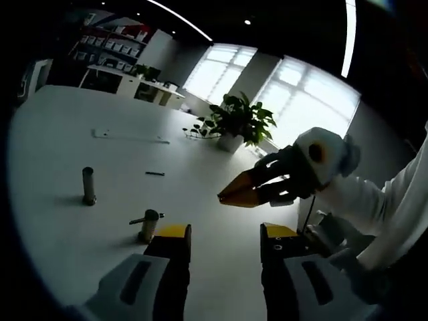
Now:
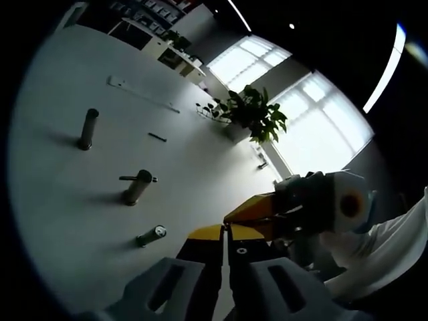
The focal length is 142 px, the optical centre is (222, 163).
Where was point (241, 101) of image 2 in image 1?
[224, 112]
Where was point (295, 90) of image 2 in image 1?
[273, 81]
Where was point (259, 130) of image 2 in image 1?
[250, 133]
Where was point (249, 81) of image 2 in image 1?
[227, 89]
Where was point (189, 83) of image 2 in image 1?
[171, 111]
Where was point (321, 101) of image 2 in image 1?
[300, 83]
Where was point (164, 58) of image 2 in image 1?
[140, 93]
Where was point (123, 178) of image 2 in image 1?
[133, 222]
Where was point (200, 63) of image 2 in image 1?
[175, 87]
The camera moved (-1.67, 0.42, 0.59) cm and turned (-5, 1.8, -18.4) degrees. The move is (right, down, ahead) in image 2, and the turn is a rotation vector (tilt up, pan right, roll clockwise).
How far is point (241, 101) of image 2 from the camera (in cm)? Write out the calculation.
In image 1: (224, 112)
Lens distortion: small
Corrected for the turn = (224, 112) rotated by (5, -1.8, 18.4) degrees = (238, 101)
Shift in x = 238 - 241 = -3 px, too small to triangulate
Depth ≈ 71.3 cm
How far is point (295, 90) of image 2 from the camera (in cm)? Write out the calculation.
In image 1: (273, 81)
Lens distortion: too large to triangulate
Depth ≈ 226.8 cm
